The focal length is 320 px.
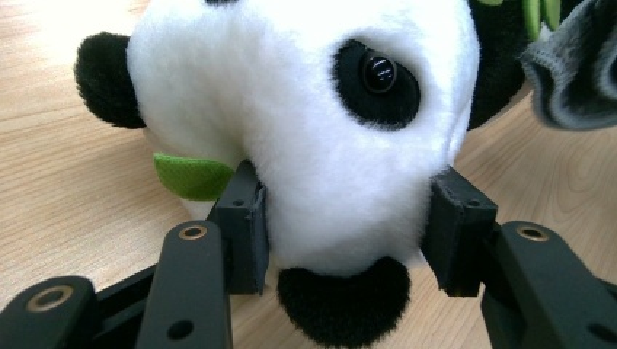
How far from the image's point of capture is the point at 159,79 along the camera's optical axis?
0.10 m

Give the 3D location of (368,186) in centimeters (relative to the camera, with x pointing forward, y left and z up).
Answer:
(8.0, -1.5, -0.3)

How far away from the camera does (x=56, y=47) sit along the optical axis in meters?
0.16

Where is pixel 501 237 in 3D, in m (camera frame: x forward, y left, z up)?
(0.066, -0.041, -0.013)

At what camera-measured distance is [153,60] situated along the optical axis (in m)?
0.10

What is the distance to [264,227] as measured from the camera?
0.267 feet

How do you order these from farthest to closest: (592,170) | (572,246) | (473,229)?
(592,170)
(572,246)
(473,229)

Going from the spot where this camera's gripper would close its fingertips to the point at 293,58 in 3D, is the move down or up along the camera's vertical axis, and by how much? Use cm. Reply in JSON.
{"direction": "up", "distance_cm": 3.1}

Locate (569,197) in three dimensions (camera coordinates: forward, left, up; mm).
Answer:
(233, -194, -17)

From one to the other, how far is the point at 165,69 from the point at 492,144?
0.23 metres

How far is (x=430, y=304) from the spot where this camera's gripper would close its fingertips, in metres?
0.09

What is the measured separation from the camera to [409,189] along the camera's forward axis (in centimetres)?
7.9

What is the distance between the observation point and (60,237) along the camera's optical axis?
0.392 ft

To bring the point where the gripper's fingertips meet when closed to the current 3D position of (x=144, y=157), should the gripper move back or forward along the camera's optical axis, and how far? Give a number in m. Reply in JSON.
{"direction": "forward", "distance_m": 0.035}

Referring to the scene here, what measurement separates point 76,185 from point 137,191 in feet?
0.08

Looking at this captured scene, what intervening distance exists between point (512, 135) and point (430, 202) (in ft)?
0.72

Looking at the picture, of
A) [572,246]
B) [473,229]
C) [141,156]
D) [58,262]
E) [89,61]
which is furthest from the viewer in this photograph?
[572,246]

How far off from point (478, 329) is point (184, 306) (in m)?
0.16

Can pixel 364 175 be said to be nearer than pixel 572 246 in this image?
Yes

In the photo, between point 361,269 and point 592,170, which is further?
point 592,170

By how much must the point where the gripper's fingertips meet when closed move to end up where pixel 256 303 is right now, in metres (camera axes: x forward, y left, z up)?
(0.019, 0.031, -0.051)

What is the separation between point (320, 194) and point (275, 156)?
1.4 centimetres

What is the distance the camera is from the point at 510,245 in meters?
0.06

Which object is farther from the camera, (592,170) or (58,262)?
(592,170)

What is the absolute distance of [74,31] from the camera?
0.561ft

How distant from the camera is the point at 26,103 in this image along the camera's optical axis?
14.2 centimetres

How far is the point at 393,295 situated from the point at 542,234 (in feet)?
0.13
